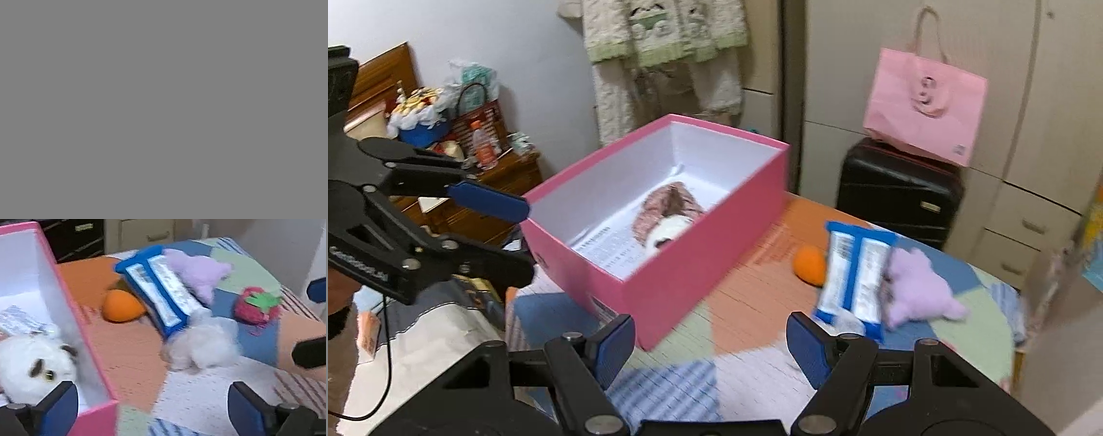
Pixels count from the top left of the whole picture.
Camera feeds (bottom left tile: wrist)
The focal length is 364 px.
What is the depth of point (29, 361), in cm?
32.2
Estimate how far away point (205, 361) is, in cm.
39.8
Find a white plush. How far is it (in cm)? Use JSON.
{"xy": [36, 366], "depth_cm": 32.0}
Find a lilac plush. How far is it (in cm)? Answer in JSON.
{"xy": [201, 272], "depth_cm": 50.9}
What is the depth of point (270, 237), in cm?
114.0
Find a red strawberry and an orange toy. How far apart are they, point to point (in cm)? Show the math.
Red strawberry: pixel (257, 308), depth ~ 46.5 cm
Orange toy: pixel (121, 306), depth ~ 45.3 cm
Gap in the image plane ~ 17.7 cm
Depth gap = 46.5 - 45.3 = 1.2 cm
Straight-line distance = sqrt(gap in the image plane**2 + depth gap**2) = sqrt(17.7**2 + 1.2**2) = 17.7 cm
